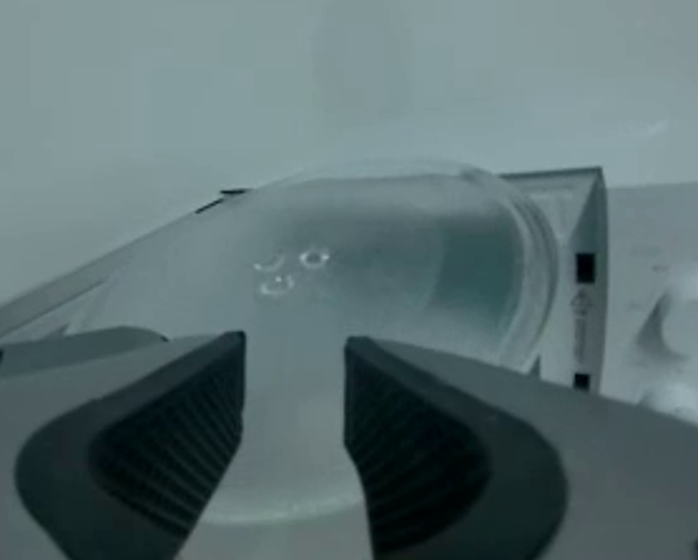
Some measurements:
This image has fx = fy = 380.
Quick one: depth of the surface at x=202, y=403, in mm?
Maybe 96 millimeters.
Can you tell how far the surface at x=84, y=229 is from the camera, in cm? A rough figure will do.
It's roughly 49 centimeters from the lens.
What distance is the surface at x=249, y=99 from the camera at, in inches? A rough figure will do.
It's about 26 inches away.
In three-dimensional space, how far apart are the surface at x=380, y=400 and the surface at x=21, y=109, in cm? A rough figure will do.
59 centimeters or so.
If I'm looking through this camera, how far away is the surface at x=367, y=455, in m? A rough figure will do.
The surface at x=367, y=455 sits about 0.11 meters away.
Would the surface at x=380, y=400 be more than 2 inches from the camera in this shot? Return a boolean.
True
